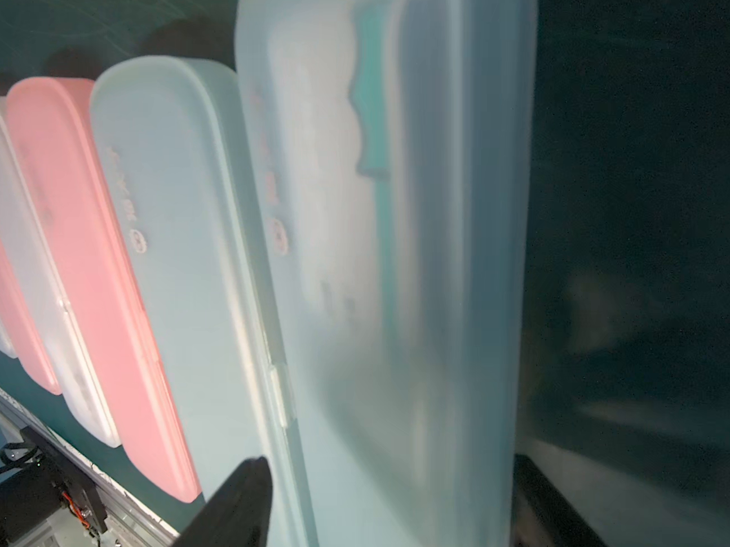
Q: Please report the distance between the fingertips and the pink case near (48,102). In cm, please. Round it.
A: 19
